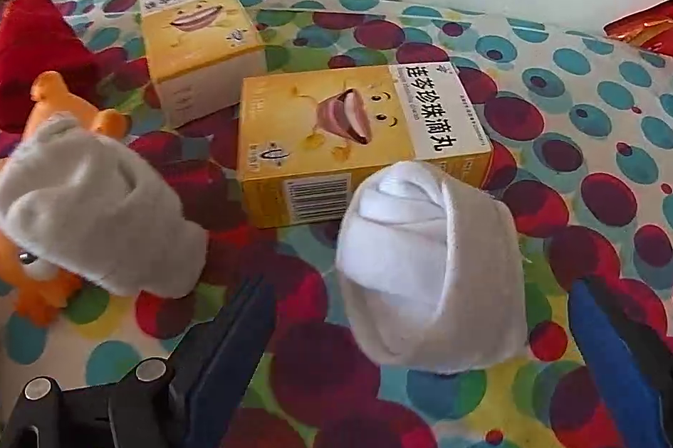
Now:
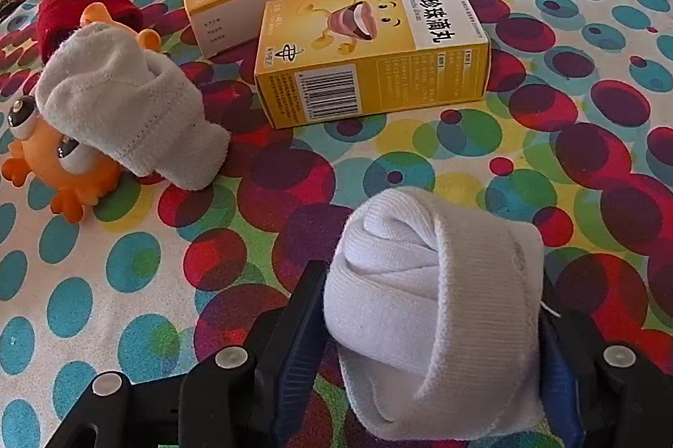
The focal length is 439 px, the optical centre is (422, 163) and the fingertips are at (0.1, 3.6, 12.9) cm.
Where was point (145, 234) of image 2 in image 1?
[124, 343]
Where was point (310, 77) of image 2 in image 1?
[300, 184]
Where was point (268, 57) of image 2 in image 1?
[252, 157]
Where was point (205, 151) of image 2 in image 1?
[183, 257]
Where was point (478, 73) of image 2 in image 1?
[476, 178]
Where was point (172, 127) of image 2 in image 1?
[152, 246]
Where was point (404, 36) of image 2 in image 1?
[402, 141]
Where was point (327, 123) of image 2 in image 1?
[314, 224]
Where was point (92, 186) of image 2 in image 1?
[59, 288]
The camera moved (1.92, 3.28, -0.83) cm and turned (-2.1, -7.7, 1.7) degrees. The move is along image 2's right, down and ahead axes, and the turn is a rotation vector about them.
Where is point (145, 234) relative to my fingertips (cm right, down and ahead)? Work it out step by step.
Match in image 1: (124, 343)
Lens distortion: too large to triangulate
Estimated depth: about 13.6 cm
Right of the camera: about -10.1 cm
Down from the camera: about 2.6 cm
From the fingertips = (right, down, depth) - fingertips = (-10.1, 2.6, 13.6) - (0.1, 3.6, 12.9) = (-10.2, -1.0, 0.7) cm
Between the fingers? no
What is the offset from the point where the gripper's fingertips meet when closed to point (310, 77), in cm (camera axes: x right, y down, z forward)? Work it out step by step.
Match in image 1: (300, 184)
Lens distortion: small
With the camera's turn undone = (300, 184) rotated by (2.1, 7.7, -1.7) degrees = (362, 170)
Parallax in y = 170 - 77 = 93 px
Pixels from centre = 170 - 163 = 7 px
Depth = (focal length * move down - pixels from centre * move ahead) / parallax = (439 * 3.28 - 7 * (-0.83)) / 93 = (1439.92 - (-5.81)) / 93 = 1445.73 / 93 = 15.5 cm
Right of the camera: about -4.1 cm
Down from the camera: about -3.2 cm
From the fingertips = (right, down, depth) - fingertips = (-4.1, -3.2, 15.5) - (0.1, 3.6, 12.9) = (-4.2, -6.8, 2.6) cm
Between the fingers? no
